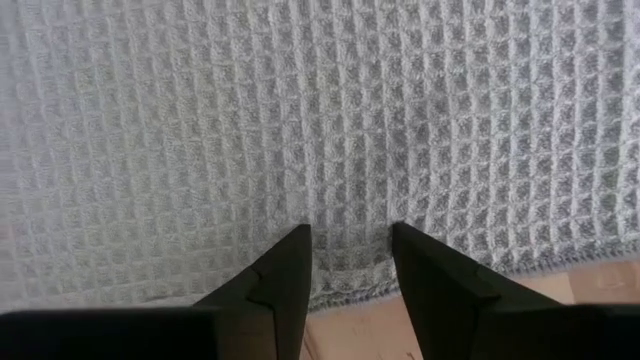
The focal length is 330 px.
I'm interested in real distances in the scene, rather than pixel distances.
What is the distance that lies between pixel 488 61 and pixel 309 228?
78 mm

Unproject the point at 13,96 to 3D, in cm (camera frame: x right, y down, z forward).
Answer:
(-10.8, -3.0, 11.2)

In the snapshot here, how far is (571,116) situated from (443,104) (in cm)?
4.1

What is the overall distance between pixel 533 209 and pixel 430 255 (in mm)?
52

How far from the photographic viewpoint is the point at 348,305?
0.373ft

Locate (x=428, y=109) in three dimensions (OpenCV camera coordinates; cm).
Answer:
(3.5, -2.3, 10.6)

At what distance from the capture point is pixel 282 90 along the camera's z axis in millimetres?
108

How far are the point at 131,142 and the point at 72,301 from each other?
2.49 inches

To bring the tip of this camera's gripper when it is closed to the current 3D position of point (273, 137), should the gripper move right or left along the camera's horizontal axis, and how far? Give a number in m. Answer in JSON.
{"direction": "left", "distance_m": 0.027}

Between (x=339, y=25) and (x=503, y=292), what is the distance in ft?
0.290

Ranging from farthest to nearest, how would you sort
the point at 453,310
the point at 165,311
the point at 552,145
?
the point at 552,145 → the point at 453,310 → the point at 165,311

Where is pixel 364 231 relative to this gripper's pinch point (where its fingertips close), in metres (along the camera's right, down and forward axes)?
(0.004, -0.001, 0.001)

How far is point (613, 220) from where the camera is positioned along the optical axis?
10.5 centimetres

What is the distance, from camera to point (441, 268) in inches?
2.83

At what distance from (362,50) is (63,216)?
120 millimetres

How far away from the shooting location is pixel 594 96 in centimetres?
10.3

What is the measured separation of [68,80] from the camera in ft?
0.362

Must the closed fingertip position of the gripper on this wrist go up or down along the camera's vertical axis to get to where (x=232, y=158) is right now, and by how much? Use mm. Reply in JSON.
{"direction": "up", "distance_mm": 26}

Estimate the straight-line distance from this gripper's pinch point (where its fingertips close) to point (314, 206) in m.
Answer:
0.017

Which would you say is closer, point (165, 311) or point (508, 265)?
point (165, 311)

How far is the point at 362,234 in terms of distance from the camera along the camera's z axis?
0.363 ft

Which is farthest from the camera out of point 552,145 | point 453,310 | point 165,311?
point 552,145

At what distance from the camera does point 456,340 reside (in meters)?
0.066

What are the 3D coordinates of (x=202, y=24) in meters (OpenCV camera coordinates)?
(-0.040, -0.052, 0.107)

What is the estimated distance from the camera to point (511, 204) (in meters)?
0.107

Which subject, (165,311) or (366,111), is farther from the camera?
(366,111)

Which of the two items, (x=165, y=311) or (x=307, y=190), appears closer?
(x=165, y=311)
